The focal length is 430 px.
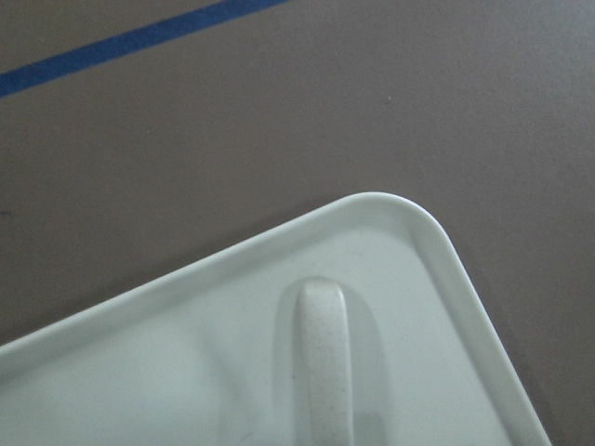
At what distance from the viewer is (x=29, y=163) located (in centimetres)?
16.8

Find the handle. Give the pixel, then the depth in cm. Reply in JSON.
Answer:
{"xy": [325, 363], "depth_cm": 16.9}

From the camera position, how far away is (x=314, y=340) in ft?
0.56

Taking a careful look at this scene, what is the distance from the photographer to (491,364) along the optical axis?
0.591 ft

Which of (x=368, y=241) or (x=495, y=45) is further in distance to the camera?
(x=495, y=45)

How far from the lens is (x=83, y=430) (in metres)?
0.15

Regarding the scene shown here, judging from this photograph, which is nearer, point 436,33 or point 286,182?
point 286,182

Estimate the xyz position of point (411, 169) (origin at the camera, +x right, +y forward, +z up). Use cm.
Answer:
(5.1, 19.3, 2.5)

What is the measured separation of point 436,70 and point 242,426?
177mm

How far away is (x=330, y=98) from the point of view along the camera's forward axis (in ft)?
0.63

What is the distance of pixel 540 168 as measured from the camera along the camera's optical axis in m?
0.20

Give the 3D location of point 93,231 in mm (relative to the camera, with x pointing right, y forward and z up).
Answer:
(-79, 168, -2)

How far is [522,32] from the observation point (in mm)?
215

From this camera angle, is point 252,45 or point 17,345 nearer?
point 17,345

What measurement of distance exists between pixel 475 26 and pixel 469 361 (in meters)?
0.16

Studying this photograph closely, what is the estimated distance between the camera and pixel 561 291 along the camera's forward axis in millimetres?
194

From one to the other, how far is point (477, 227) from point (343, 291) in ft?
0.23

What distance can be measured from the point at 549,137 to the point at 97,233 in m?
0.21
